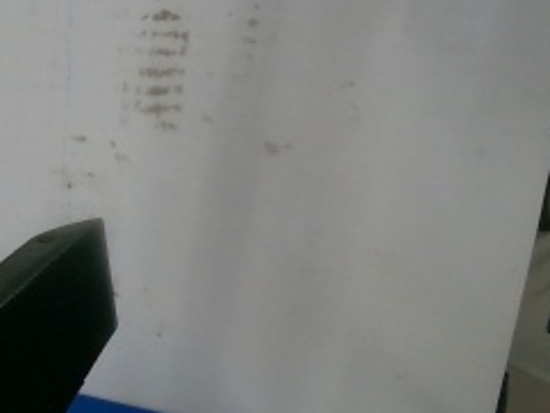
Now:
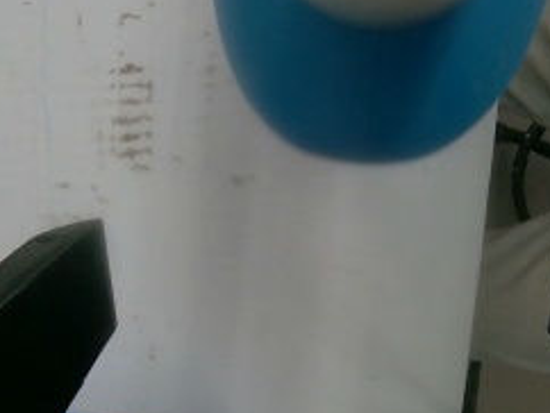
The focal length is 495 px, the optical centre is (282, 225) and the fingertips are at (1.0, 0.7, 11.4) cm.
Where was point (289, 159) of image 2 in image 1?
[329, 126]
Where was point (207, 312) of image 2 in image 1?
[224, 290]
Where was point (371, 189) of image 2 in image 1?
[416, 167]
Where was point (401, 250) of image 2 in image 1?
[443, 240]
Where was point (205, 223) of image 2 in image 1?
[231, 192]
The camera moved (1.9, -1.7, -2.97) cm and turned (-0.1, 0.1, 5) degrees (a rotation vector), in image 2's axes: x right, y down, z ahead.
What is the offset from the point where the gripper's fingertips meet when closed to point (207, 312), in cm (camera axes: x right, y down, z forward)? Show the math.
Match in image 1: (224, 290)
Lens distortion: small
Corrected for the turn = (224, 290) rotated by (0.1, -0.1, -5) degrees = (229, 294)
Shift in x = 229 - 207 = 22 px
Pixels from centre = 229 - 282 = -53 px
Depth = (focal length · move right - pixels from centre · move ahead) / shift = (495 · 1.9 - (-53) · (-2.97)) / 22 = (940.5 - 157.41) / 22 = 783.09 / 22 = 35.6 cm
Right of the camera = (x - centre x) · depth / focal length = (207 - 282) · 35.6 / 495 = -5.4 cm
Down from the camera = (y - centre y) · depth / focal length = (312 - 225) · 35.6 / 495 = 6.3 cm
Offset = (right, down, depth) - fingertips = (-5.4, 6.3, 35.6) - (1.0, 0.7, 11.4) = (-6.4, 5.6, 24.2) cm
Between the fingers? no
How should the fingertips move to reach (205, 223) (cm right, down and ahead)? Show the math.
Match in image 1: (231, 192)
Lens distortion: small
Corrected for the turn = (231, 192) rotated by (0.1, -0.1, -5) degrees = (227, 196)
Shift in y = 196 - 223 = -27 px
Pixels from centre = 196 - 225 = -29 px
Depth = (focal length · move down - pixels from centre · move ahead) / shift = (495 · (-1.7) - (-29) · (-2.97)) / (-27) = (-841.5 - 86.13) / (-27) = -927.63 / (-27) = 34.4 cm
Right of the camera = (x - centre x) · depth / focal length = (205 - 282) · 34.4 / 495 = -5.4 cm
Down from the camera = (y - centre y) · depth / focal length = (223 - 225) · 34.4 / 495 = -0.1 cm
Offset = (right, down, depth) - fingertips = (-5.4, -0.1, 34.4) - (1.0, 0.7, 11.4) = (-6.4, -0.8, 23.0) cm
Between the fingers? no
